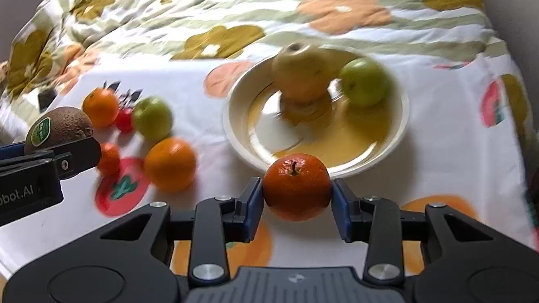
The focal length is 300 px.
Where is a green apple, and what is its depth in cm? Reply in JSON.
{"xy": [363, 78], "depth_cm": 31.3}
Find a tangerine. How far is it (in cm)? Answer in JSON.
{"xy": [296, 185], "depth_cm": 12.4}
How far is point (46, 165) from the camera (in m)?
0.09
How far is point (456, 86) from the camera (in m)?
0.35
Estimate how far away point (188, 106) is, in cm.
38.3
